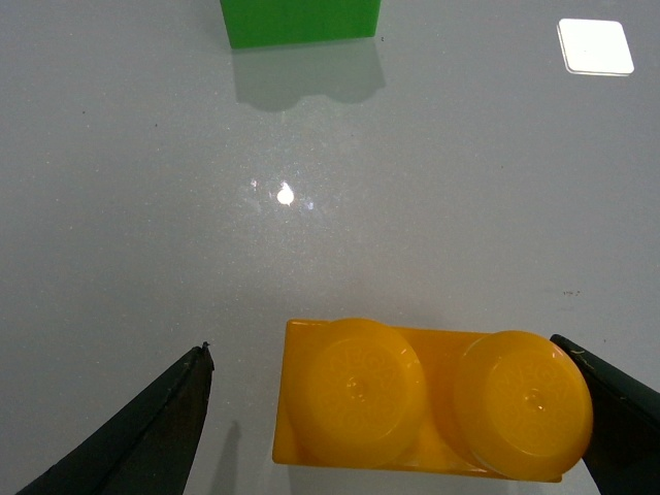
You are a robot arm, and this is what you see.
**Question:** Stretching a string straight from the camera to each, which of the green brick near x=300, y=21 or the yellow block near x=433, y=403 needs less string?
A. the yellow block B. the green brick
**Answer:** A

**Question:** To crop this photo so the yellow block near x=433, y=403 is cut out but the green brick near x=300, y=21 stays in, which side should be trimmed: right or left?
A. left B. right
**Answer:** B

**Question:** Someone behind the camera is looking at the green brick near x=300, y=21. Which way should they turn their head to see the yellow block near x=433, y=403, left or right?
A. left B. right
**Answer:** B

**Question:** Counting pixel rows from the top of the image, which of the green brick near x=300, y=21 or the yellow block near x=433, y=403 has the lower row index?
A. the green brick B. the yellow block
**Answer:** A

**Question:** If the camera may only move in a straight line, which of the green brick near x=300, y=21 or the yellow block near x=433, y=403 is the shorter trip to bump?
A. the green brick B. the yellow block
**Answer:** B

